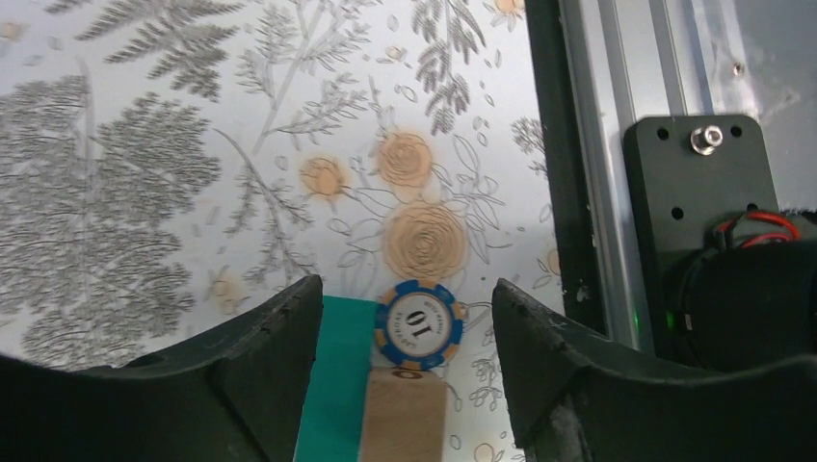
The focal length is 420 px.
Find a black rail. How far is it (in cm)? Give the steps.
Position in the image: (568, 192)
Edges: (546, 169), (583, 164)
Apparent size = √((583 - 546)² + (169 - 164)²) = 37 px
Actual size ≈ 2.0 cm
Distance from the camera = focal length · actual size / apparent size = 420 · 2.0 / 37 = 22.7 cm
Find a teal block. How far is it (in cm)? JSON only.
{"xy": [332, 385], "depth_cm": 16.7}
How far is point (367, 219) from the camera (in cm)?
19.3
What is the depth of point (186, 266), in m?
0.182
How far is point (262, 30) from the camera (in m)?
0.203
